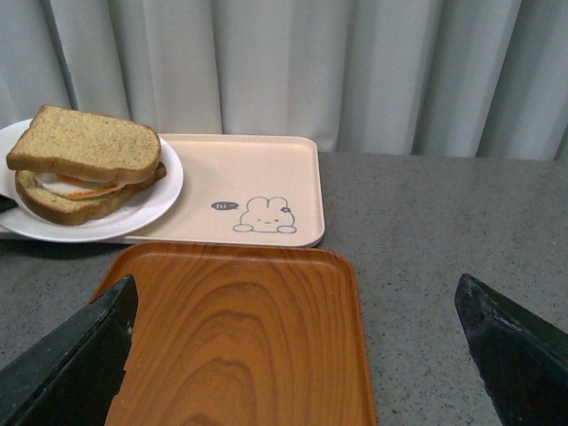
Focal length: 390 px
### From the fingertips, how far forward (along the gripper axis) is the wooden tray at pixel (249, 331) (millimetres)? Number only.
144

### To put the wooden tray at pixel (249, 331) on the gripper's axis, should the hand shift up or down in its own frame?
down

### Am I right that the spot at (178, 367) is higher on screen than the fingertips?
no

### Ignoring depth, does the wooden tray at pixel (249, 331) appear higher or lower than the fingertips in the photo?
lower

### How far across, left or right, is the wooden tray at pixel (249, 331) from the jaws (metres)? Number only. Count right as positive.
-0.015

